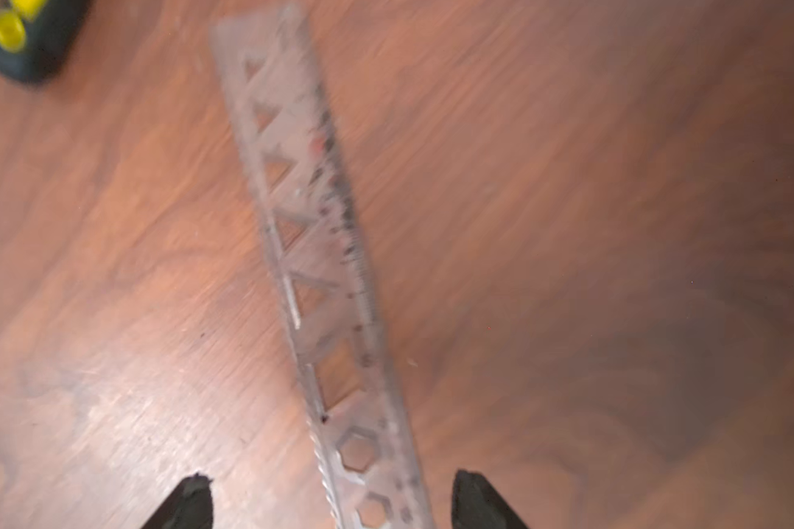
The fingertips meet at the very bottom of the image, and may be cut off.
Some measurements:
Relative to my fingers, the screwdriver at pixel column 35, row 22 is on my left.
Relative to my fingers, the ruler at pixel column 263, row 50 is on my left.
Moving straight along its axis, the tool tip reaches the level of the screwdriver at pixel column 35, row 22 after 0.074m.
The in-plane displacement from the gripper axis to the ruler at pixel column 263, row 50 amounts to 0.025m left and 0.088m up.
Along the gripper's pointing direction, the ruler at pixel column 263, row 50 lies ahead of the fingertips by 0.079m.
